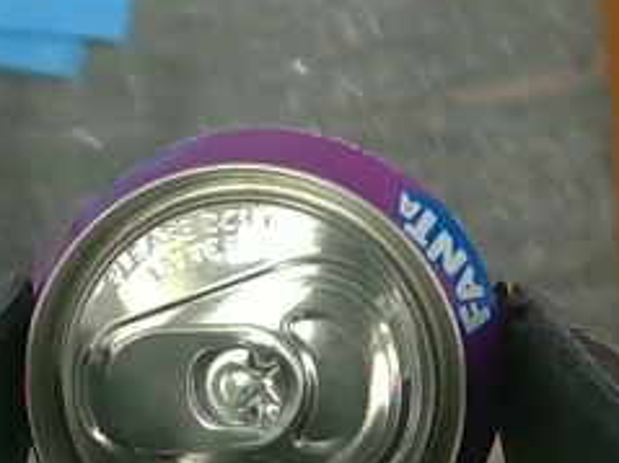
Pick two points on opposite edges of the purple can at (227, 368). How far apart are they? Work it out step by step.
Actual size ≈ 5.1 cm
Opposite edges: (29, 368), (498, 368)
Size in the image = 498 - 29 = 469 px
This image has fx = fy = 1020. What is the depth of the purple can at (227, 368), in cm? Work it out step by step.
Distance = focal length × actual size / size in the image = 1020 × 5.1 / 469 = 11.1 cm
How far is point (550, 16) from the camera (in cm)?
52.3
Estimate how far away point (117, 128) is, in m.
0.47
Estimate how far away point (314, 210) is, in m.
0.12
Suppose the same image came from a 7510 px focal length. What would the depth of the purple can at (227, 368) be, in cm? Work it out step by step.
Distance = focal length × actual size / size in the image = 7510 × 5.1 / 469 = 81.7 cm
